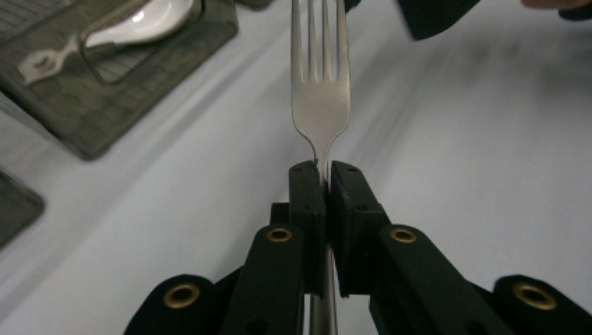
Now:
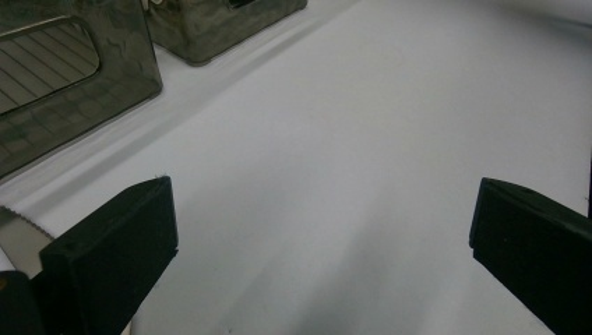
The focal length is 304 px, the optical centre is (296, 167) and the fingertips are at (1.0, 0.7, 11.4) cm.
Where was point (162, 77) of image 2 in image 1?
[43, 192]
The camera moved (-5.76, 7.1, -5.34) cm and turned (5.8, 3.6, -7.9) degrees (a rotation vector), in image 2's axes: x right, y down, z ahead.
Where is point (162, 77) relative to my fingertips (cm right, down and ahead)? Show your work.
Match in image 1: (43, 192)
Lens distortion: small
Corrected for the turn = (43, 192) rotated by (-5.8, -3.6, 7.9) degrees = (3, 187)
Shift in x = 3 − 162 = -159 px
Pixels from centre = 3 − 296 = -293 px
Depth = (focal length × move right − pixels from centre × move ahead) / shift = (304 × (-5.76) − (-293) × (-5.34)) / (-159) = (-1751.04 − 1564.62) / (-159) = -3315.66 / (-159) = 20.9 cm
Right of the camera = (x − centre x) × depth / focal length = (162 − 296) × 20.9 / 304 = -9.2 cm
Down from the camera = (y − centre y) × depth / focal length = (77 − 167) × 20.9 / 304 = -6.2 cm
From the fingertips = (right, down, depth) − fingertips = (-9.2, -6.2, 20.9) − (1.0, 0.7, 11.4) = (-10.2, -6.9, 9.5) cm
Is that point where the fingertips would close? no
